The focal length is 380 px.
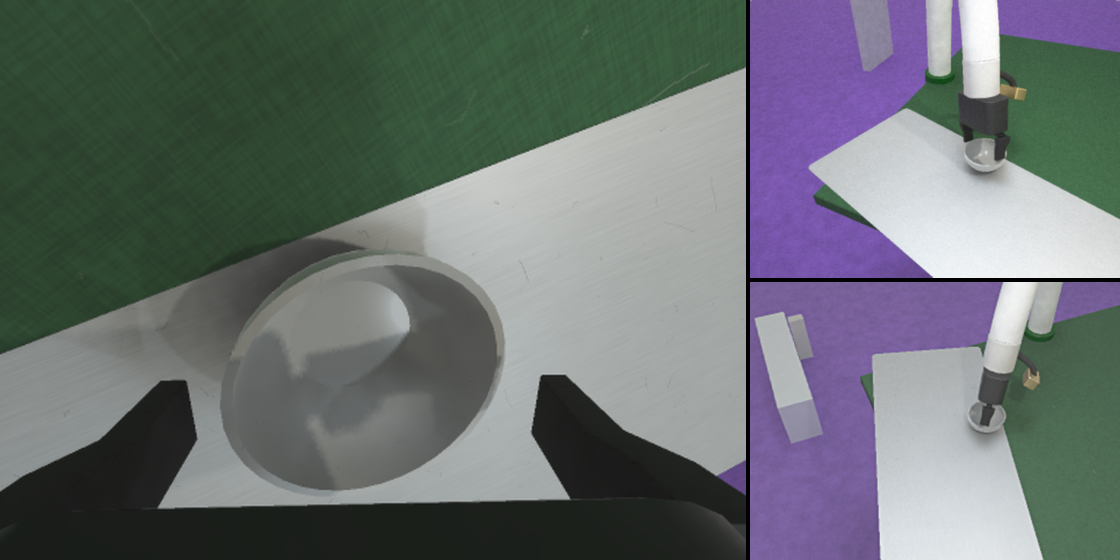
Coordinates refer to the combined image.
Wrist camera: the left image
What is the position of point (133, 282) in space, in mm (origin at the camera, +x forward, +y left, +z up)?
(116, 74, -1)

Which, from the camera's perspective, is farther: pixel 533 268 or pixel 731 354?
pixel 731 354

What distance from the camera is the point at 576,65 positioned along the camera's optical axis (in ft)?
0.424

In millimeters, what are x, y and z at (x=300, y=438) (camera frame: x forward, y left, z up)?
(134, 25, -56)

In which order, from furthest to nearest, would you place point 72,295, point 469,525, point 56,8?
point 72,295 → point 56,8 → point 469,525

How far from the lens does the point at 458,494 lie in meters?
0.207

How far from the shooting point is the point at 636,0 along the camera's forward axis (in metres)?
0.126

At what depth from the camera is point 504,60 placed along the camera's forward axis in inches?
4.78

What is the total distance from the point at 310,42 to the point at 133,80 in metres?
0.047

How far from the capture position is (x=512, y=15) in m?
0.117

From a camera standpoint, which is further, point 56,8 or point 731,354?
point 731,354

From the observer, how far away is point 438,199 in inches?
5.24

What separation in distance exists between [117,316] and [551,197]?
15.8 centimetres

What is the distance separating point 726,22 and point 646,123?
0.140 ft

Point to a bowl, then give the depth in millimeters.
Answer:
(362, 373), 149 millimeters

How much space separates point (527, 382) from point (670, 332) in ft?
0.288

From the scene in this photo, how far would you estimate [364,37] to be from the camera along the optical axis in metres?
0.108

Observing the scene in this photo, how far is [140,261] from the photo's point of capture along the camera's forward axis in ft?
0.376
